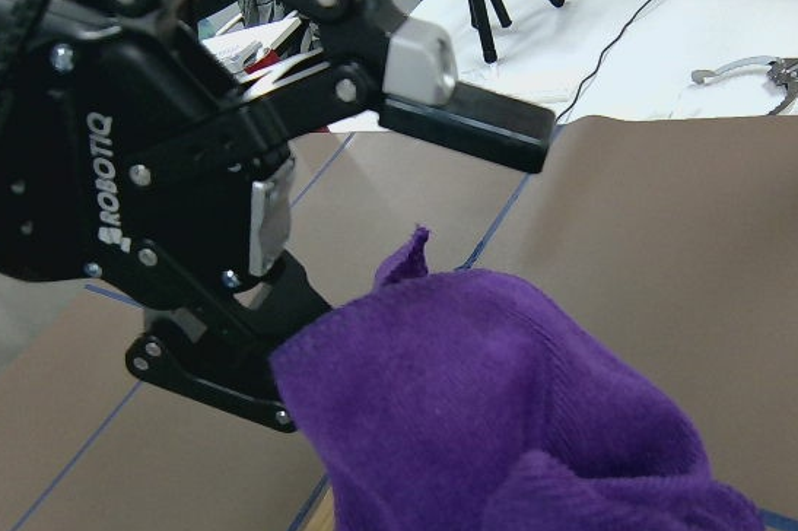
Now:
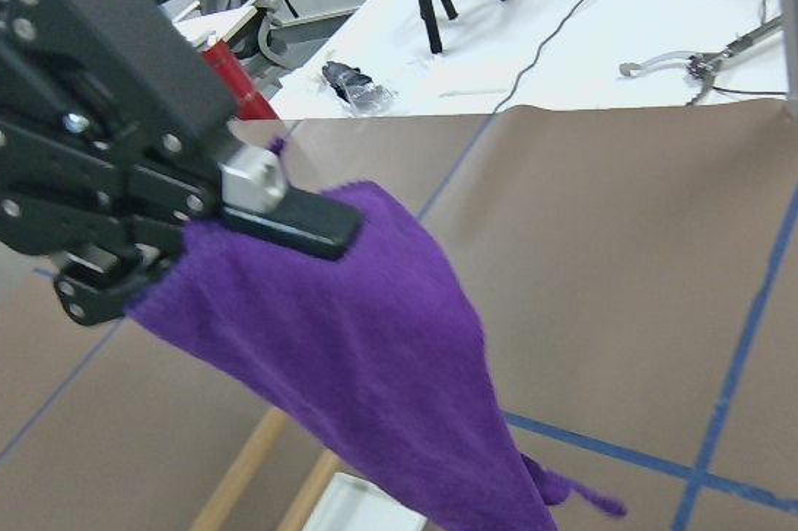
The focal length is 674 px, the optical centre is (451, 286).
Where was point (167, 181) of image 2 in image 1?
moved
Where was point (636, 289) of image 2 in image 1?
[742, 320]
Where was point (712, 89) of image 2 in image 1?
[797, 97]
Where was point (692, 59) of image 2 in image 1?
[772, 64]
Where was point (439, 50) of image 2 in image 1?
[494, 59]
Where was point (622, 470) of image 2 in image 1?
hidden
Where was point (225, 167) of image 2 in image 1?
moved
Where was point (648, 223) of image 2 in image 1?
[749, 246]
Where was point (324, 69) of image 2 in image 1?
hidden
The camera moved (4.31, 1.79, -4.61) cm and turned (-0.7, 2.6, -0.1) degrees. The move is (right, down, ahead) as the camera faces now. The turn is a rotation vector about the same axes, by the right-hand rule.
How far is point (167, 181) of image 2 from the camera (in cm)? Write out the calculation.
Same point in image 1: it moved, so can't triangulate
Depth ≈ 19.7 cm
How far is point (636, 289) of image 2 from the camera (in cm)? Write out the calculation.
Same point in image 1: (742, 320)
Lens distortion: small
Without the rotation = (742, 320) rotated by (0.7, -2.6, 0.1) degrees = (706, 312)
Parallax in x = 706 - 636 = 70 px
Pixels from centre = 706 - 451 = 255 px
Depth = (focal length · move right - pixels from centre · move ahead) / parallax = (674 · 4.31 - 255 · (-4.61)) / 70 = (2904.94 - (-1175.55)) / 70 = 4080.49 / 70 = 58.3 cm
